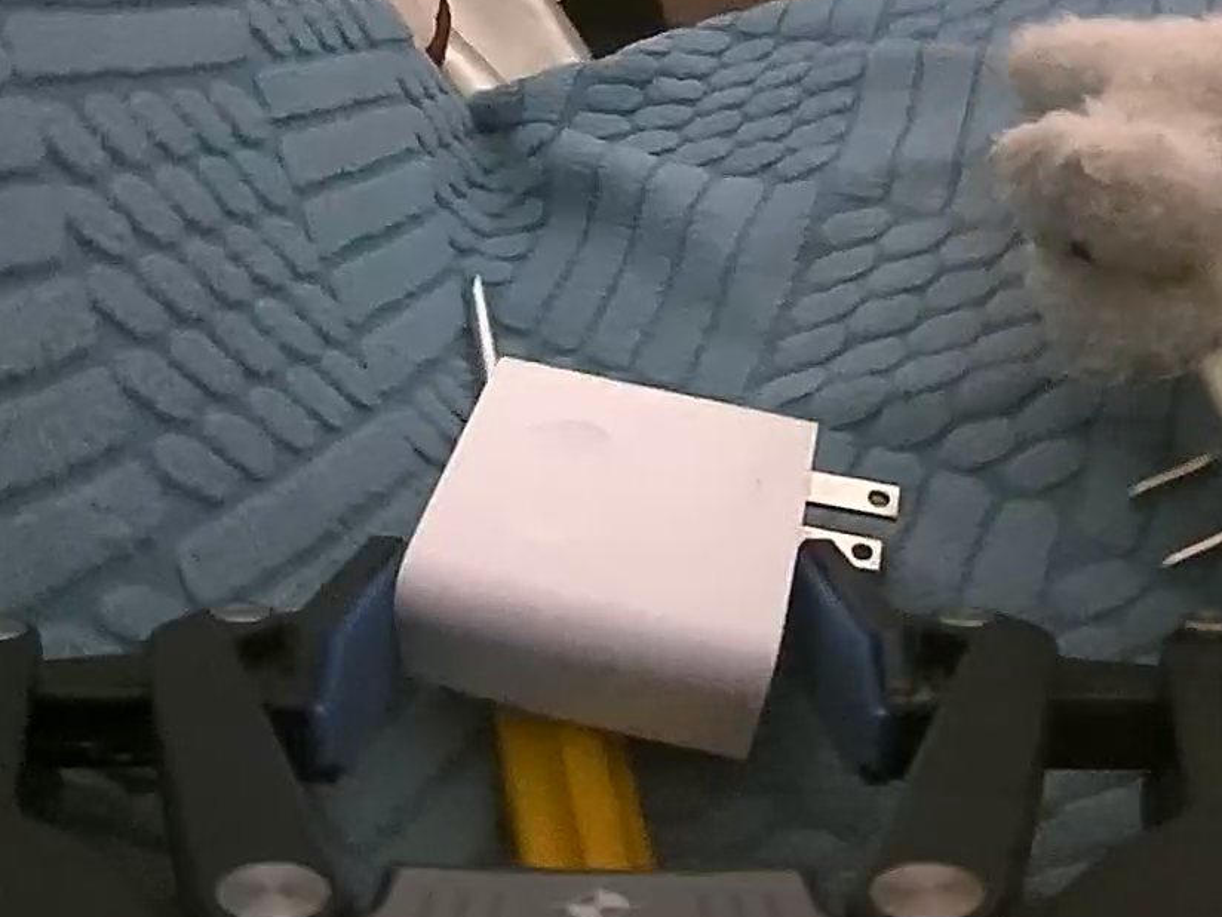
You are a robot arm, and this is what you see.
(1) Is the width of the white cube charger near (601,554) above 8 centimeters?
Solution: No
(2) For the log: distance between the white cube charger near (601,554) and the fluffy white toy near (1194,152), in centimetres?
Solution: 9.0 centimeters
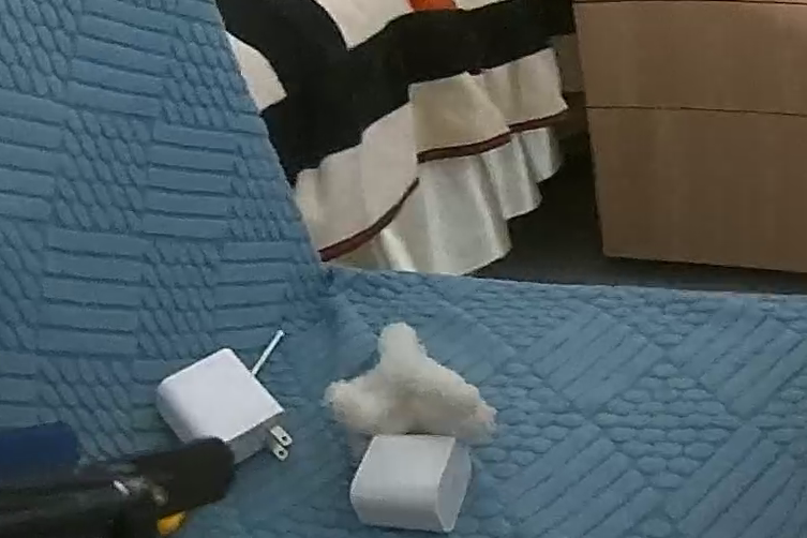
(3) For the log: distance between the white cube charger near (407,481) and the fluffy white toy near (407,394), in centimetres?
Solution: 4.4 centimeters
